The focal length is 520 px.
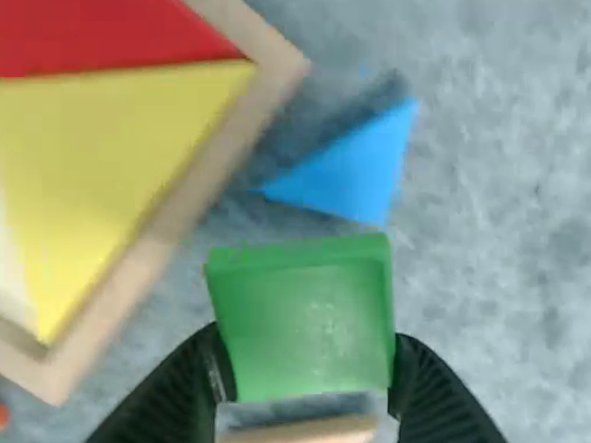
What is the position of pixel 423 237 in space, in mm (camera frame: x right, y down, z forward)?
(37, 4, 149)

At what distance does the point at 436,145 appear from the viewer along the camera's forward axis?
14.4 centimetres

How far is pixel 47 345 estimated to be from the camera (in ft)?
0.490

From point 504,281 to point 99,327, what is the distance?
0.116 meters

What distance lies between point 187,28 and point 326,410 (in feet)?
0.376

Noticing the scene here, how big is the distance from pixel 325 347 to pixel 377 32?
0.082 metres

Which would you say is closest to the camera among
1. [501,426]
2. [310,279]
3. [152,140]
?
[310,279]

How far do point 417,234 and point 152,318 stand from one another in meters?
0.081

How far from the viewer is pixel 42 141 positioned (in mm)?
136

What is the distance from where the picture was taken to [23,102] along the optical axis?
0.135 metres

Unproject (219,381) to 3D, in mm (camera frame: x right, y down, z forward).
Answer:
(-16, 34, 111)

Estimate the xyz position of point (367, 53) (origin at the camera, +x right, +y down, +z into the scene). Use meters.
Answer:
(0.019, -0.044, 0.140)

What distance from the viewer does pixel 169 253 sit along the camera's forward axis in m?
0.145

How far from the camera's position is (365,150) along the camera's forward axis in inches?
5.35

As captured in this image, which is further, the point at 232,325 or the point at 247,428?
the point at 247,428

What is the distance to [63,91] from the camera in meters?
0.134

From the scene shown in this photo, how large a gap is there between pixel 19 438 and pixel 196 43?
5.11 inches

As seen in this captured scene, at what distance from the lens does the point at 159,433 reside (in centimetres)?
8.8

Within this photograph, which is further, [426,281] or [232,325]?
[426,281]

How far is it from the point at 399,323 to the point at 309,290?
0.059 m

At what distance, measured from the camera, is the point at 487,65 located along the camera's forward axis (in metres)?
0.140

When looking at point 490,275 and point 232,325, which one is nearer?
point 232,325

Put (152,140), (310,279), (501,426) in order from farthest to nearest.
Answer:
(501,426)
(152,140)
(310,279)
